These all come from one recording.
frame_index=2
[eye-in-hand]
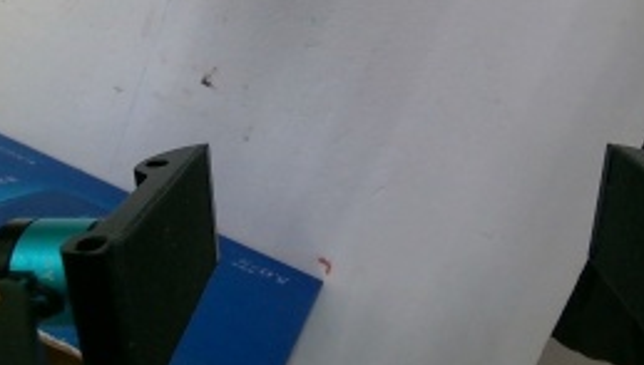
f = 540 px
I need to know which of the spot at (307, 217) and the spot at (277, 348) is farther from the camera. the spot at (307, 217)
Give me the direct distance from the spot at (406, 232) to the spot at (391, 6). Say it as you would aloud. five inches
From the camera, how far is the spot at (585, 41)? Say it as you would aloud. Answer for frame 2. twelve inches
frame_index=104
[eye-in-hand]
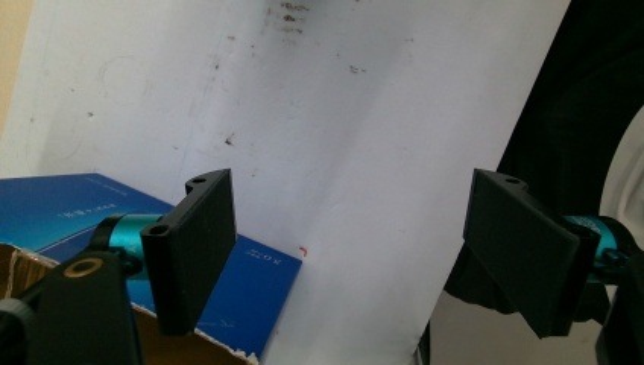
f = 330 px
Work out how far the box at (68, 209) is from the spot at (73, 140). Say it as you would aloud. five inches
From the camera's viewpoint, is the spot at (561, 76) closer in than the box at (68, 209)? no
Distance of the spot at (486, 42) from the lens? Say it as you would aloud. twelve inches
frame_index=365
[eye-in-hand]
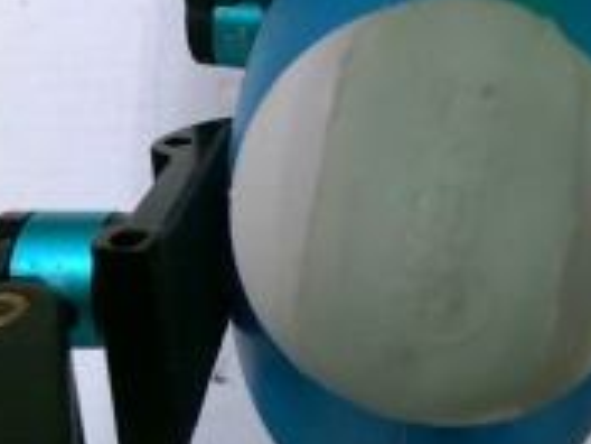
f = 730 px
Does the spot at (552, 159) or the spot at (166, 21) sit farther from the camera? the spot at (166, 21)
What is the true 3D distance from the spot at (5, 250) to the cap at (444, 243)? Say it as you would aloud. two inches
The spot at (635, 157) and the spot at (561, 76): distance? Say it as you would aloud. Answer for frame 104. four inches
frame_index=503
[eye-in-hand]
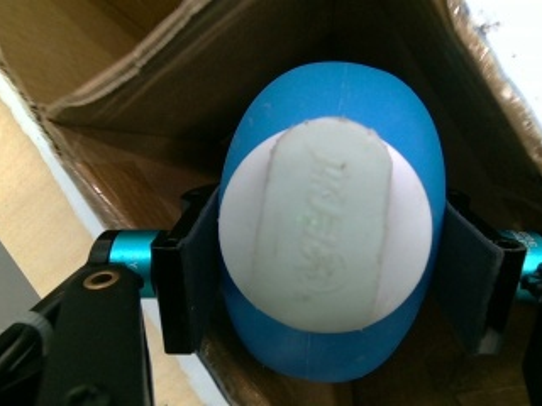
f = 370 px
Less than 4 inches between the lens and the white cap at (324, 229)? yes
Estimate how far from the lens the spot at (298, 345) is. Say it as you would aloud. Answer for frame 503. three inches
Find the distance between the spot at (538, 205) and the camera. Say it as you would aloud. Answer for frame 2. thirteen inches
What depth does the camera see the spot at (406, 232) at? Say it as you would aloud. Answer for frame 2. thirteen inches
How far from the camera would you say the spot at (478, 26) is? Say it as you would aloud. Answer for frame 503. nine inches
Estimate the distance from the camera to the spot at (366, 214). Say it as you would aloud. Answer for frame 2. thirteen inches
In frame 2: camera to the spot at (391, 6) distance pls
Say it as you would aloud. twelve inches
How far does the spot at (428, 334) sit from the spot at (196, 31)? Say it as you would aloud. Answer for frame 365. three inches
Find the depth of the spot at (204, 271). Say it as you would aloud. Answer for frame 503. three inches
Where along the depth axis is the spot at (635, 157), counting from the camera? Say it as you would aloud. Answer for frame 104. eleven inches
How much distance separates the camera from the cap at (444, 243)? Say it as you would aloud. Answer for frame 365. three inches
